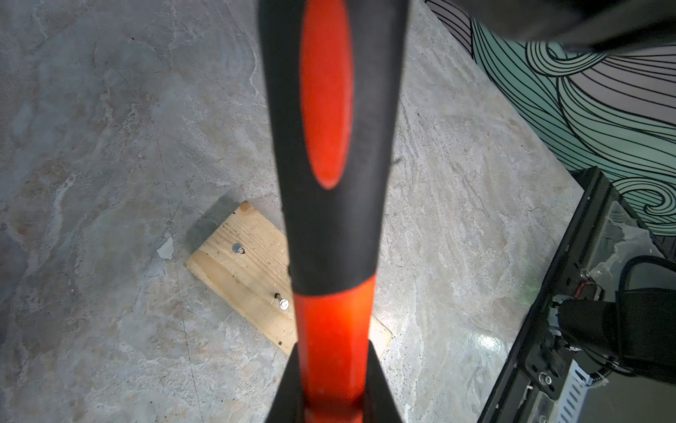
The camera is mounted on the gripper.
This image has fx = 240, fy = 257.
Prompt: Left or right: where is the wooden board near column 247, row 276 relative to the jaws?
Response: left

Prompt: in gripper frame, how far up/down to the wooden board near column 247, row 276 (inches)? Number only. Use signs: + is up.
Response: -2.4

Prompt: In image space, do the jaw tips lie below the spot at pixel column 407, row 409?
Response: no

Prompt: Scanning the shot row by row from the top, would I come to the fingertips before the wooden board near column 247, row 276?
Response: no

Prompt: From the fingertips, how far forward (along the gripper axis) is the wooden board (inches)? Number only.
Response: 4.4

